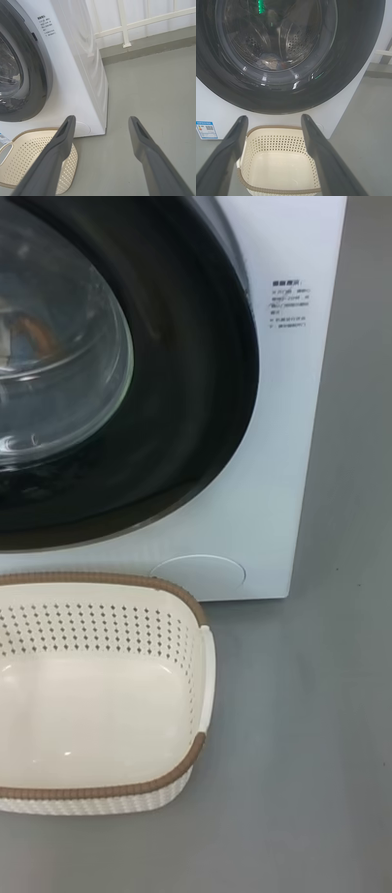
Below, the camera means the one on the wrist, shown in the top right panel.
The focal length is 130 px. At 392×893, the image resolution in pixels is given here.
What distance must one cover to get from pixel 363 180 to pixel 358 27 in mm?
518

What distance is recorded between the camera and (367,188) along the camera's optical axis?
19.26 inches

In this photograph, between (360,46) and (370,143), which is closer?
(360,46)

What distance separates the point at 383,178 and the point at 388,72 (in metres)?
1.084

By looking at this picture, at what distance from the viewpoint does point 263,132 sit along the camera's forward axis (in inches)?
19.09

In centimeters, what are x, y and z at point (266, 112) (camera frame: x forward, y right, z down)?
(40.9, -8.8, 4.7)

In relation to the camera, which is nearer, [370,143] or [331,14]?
[331,14]

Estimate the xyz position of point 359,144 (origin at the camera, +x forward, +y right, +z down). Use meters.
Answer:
(0.646, 0.304, 0.218)

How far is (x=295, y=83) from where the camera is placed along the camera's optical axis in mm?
403

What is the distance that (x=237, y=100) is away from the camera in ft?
1.214

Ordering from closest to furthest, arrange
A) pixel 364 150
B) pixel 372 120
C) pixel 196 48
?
pixel 196 48 < pixel 364 150 < pixel 372 120

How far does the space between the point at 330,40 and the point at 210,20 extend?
288 mm

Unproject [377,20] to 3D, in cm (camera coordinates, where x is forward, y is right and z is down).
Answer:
(29.2, 17.9, -16.6)

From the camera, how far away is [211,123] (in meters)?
0.456

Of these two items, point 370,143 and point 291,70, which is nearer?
point 291,70

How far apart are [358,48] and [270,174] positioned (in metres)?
0.491

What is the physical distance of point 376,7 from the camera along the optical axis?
277 millimetres

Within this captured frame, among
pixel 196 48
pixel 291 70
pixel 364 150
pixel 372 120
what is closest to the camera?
pixel 196 48

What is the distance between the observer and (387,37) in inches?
48.97

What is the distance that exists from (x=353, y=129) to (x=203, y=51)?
2.407 ft

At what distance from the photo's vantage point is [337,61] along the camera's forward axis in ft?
1.146

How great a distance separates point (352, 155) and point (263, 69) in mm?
516

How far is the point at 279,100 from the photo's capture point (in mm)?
395
